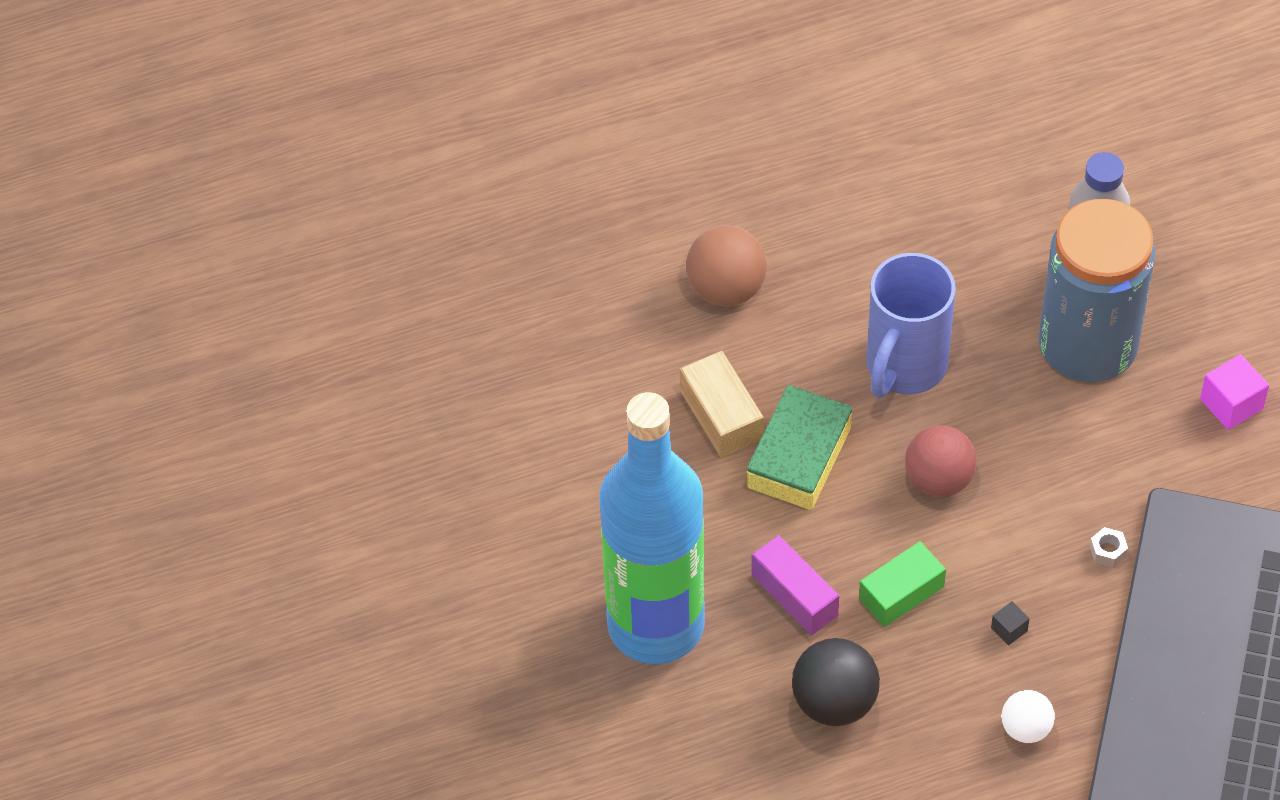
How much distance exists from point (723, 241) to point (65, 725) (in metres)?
0.654

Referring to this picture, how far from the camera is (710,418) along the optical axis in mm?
2690

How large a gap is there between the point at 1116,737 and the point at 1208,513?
216 mm

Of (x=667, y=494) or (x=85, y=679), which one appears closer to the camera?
(x=667, y=494)

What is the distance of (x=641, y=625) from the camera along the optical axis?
256.0cm

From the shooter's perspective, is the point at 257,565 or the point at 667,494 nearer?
the point at 667,494

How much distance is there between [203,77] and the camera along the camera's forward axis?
293.8cm

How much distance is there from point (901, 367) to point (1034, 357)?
0.123 m

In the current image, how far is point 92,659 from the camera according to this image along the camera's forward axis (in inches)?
103.20

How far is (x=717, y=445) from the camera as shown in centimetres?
270.3

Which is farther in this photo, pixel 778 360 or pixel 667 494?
pixel 778 360

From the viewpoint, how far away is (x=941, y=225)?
283.2cm

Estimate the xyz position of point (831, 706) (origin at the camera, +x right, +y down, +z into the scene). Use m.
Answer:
(0.144, 0.230, 2.529)

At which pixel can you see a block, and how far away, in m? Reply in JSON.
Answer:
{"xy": [795, 585], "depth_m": 2.605}

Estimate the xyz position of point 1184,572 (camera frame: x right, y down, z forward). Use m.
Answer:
(0.425, 0.135, 2.628)

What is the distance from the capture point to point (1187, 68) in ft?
9.576

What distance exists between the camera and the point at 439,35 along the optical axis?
295.8 cm

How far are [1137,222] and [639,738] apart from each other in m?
0.562
